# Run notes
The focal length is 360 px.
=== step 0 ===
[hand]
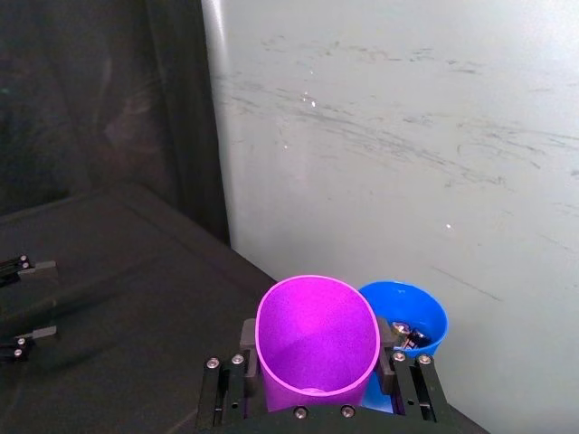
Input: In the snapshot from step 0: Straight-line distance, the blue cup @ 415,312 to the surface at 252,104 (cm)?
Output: 71.8
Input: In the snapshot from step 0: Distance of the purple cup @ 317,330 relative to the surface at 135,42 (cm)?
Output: 74.3
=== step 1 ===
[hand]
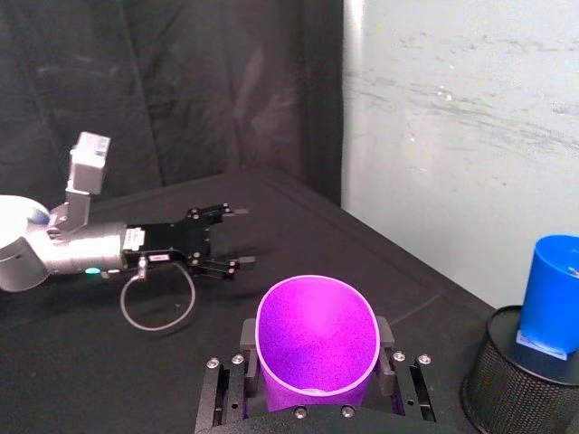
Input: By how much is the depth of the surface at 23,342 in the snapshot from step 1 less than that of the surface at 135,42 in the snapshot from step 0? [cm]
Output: 26.8
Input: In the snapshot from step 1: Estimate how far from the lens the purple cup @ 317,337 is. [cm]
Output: 17.3
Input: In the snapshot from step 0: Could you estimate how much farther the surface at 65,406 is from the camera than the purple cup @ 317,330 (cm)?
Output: 18.3
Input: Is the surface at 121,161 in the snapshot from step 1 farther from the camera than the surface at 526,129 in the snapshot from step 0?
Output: yes
